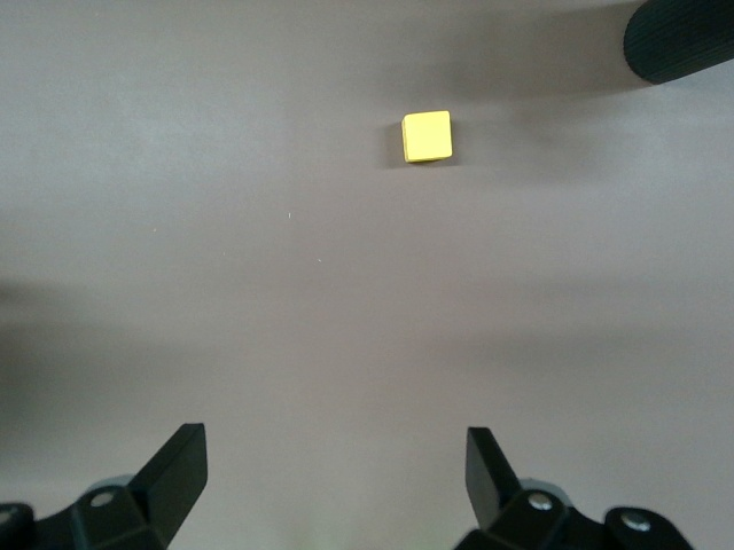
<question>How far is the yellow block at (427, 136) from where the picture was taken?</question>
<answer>The yellow block at (427, 136) appears at a camera distance of 0.486 m.</answer>
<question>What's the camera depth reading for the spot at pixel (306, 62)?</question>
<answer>From the lens, the spot at pixel (306, 62) is about 0.526 m away.</answer>
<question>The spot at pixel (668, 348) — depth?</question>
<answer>The camera sees the spot at pixel (668, 348) at a depth of 0.589 m.</answer>
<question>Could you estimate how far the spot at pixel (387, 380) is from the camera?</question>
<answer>The scene depth at the spot at pixel (387, 380) is 0.600 m.</answer>
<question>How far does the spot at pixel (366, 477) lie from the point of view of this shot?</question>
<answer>From where the picture was taken, the spot at pixel (366, 477) is about 0.628 m away.</answer>
